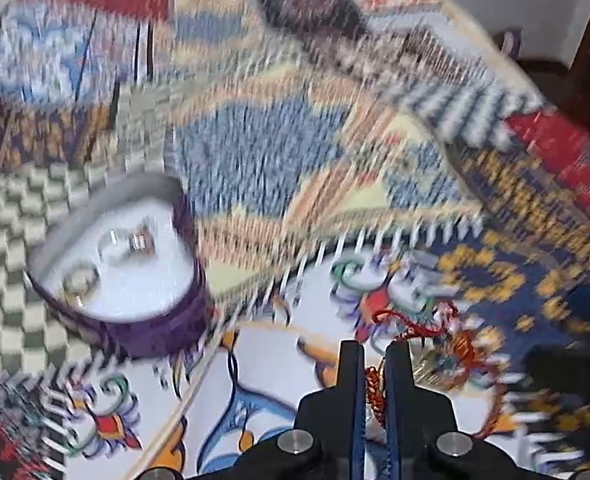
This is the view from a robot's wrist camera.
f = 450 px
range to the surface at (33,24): 44 cm
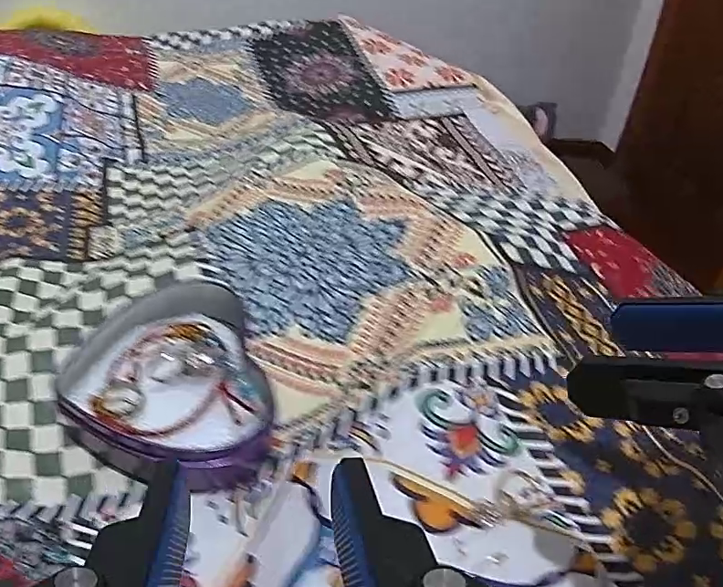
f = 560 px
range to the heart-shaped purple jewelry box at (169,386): 24 cm
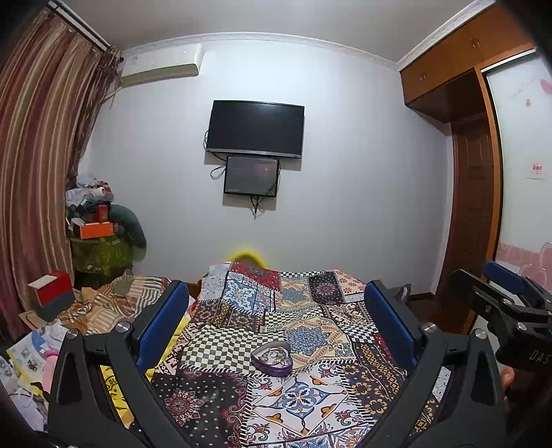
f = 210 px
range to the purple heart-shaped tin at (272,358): 43 cm
